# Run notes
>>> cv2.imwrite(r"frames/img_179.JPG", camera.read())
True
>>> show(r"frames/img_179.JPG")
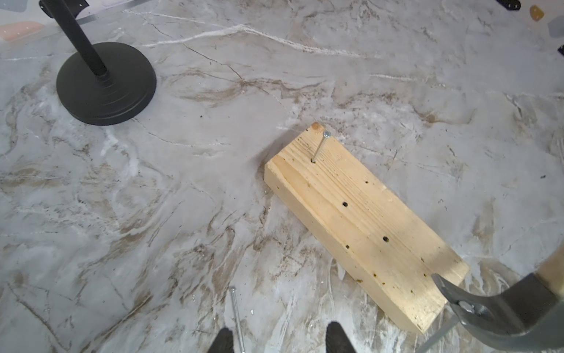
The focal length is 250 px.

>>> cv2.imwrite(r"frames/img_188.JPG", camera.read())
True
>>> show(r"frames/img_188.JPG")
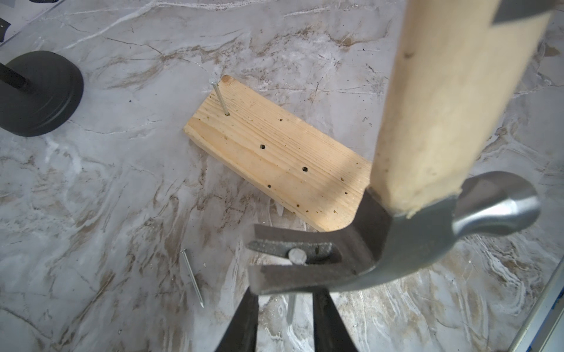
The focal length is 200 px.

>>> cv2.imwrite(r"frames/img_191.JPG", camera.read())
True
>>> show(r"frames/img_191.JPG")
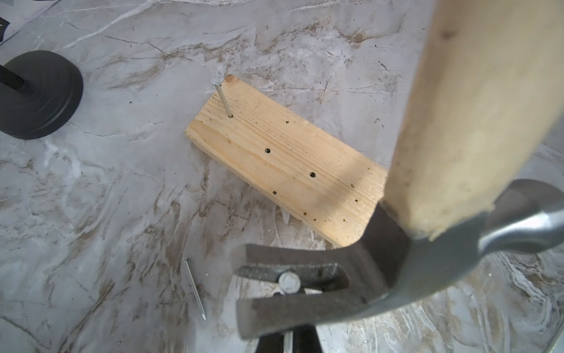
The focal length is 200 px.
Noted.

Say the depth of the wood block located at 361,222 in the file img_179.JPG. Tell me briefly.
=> Roughly 236 mm from the viewpoint.
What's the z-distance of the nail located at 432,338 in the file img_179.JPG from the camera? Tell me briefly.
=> 222 mm or so.
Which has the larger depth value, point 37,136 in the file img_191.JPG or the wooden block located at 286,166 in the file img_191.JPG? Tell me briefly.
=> Probably point 37,136 in the file img_191.JPG.
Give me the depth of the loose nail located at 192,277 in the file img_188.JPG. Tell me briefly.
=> The loose nail located at 192,277 in the file img_188.JPG sits about 209 mm away.
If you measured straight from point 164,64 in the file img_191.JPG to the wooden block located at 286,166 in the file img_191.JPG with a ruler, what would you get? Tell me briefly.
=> Approximately 221 mm.
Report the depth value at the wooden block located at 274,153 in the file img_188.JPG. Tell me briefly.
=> Looks like 197 mm.
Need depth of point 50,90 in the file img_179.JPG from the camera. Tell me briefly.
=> 306 mm from the camera.
